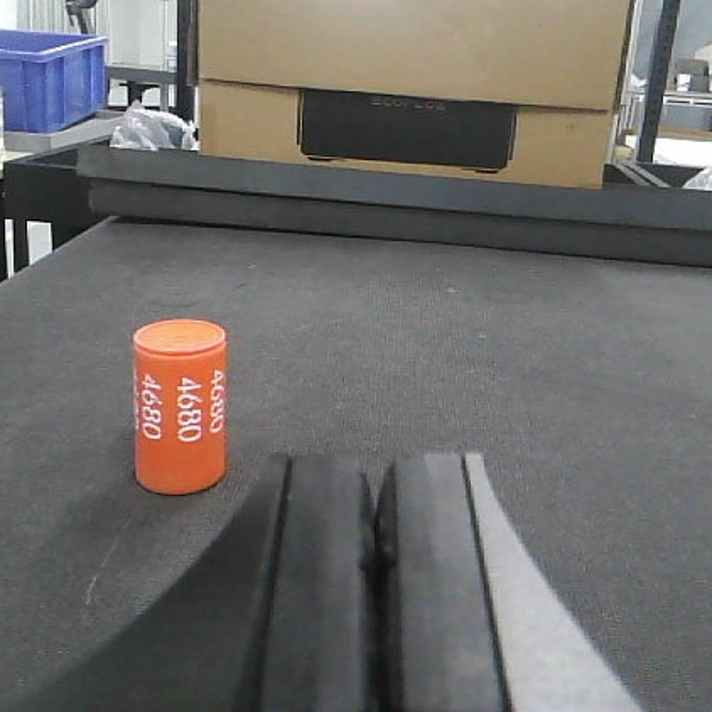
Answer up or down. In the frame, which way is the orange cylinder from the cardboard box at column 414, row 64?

down

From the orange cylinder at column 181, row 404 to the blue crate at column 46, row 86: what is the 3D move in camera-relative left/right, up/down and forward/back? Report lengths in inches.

18.9 to the left, 15.7 up and 44.2 forward

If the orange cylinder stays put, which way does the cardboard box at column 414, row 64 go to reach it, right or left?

left

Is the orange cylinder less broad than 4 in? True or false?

True.

